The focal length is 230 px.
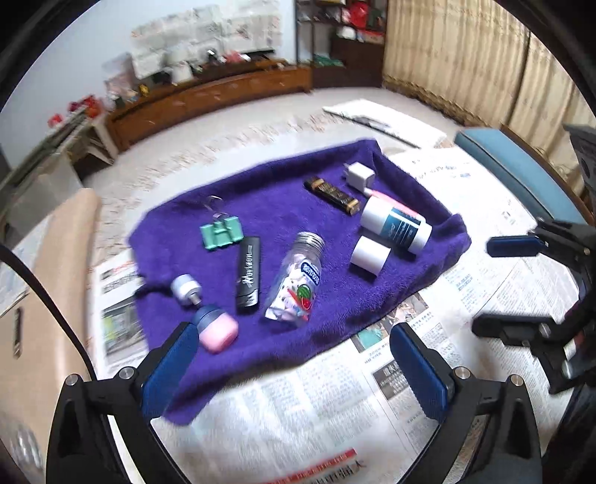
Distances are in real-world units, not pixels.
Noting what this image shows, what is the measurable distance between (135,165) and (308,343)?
1693 mm

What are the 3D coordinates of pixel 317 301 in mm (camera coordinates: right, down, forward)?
(21, 38, 205)

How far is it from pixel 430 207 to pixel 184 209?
303 mm

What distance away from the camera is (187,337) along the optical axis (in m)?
0.096

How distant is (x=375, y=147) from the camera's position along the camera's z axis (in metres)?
0.303

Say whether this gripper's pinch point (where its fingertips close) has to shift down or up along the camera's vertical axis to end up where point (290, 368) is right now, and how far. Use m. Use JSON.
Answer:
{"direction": "down", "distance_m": 0.056}

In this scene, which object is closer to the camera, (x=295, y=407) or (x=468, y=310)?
(x=295, y=407)

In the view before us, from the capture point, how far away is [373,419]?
0.147m

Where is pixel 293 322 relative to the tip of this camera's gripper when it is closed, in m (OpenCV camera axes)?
(-0.001, 0.014, 0.043)

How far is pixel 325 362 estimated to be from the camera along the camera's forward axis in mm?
178

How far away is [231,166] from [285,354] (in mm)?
307

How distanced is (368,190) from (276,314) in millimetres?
199

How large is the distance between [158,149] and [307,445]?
1797 millimetres

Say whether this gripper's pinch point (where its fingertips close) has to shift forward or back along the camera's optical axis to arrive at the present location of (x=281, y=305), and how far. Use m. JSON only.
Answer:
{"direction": "forward", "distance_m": 0.038}

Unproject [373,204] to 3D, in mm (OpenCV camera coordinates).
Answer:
(83, -57, 225)

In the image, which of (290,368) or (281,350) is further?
(290,368)

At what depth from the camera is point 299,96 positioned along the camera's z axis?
1.730 meters

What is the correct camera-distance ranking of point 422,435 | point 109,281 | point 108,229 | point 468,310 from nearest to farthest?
point 422,435, point 468,310, point 109,281, point 108,229

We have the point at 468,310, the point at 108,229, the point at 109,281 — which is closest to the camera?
the point at 468,310

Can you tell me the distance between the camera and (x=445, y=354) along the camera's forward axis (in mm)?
171

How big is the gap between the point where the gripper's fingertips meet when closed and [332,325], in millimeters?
45

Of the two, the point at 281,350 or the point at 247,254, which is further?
the point at 247,254

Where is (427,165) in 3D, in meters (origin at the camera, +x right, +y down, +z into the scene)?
(0.238, -0.167, 0.334)

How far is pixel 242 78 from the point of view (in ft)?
4.712

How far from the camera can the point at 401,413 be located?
14.7cm

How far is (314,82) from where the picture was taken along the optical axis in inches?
69.74

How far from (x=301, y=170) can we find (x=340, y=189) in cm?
5.9
